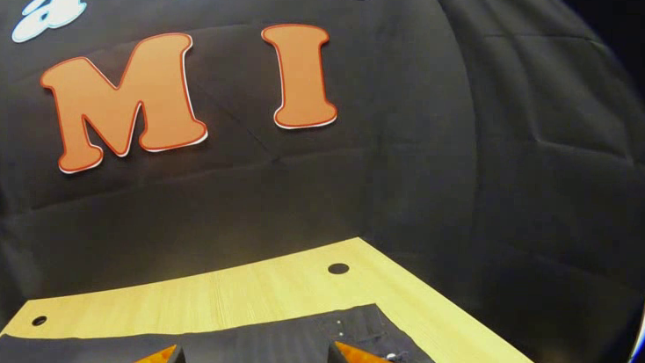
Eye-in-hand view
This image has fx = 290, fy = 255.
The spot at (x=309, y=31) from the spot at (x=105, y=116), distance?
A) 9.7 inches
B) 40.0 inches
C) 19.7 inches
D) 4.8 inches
C
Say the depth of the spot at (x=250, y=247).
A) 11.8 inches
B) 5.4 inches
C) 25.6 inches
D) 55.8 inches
C
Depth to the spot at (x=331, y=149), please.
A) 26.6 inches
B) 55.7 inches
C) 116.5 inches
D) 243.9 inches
A
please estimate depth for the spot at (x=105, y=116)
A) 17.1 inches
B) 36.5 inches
A
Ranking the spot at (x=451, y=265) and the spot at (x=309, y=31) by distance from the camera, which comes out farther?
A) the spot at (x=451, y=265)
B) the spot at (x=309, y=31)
A
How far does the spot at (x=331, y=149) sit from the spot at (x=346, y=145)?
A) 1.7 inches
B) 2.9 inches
A
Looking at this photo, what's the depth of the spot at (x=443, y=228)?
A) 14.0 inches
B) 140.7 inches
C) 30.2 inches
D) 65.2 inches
C
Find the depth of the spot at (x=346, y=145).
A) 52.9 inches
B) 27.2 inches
B
